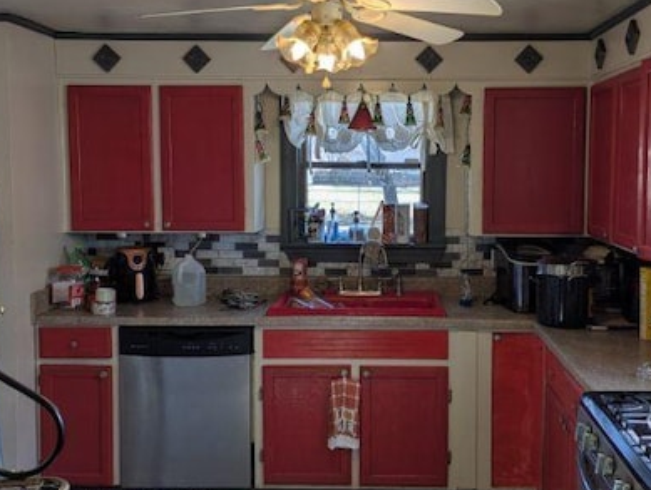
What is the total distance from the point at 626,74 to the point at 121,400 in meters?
2.77

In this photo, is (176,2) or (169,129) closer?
(176,2)

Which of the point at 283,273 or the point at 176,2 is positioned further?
the point at 283,273

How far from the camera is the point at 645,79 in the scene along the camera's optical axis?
8.80 ft

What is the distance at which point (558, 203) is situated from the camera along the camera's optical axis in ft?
11.7

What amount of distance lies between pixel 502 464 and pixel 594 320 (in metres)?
0.82

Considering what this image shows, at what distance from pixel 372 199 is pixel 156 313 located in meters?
1.31

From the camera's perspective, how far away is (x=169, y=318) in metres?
3.50

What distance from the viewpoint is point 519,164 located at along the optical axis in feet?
11.7

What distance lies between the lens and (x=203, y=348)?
3.46 m

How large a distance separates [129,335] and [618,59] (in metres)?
2.60

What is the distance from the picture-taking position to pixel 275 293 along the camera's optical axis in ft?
13.0

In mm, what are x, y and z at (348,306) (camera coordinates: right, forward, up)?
(124, 3691, -318)

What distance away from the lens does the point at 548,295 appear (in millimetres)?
3232

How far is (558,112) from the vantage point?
11.6ft

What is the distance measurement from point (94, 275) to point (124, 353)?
54cm

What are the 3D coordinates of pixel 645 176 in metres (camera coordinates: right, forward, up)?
(1.25, 2.70, 0.27)

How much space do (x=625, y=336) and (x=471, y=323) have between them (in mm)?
696

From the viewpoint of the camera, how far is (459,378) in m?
3.40

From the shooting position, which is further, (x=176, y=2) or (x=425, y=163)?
(x=425, y=163)

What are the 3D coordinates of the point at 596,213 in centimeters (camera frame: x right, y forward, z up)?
(132, 338, 15)
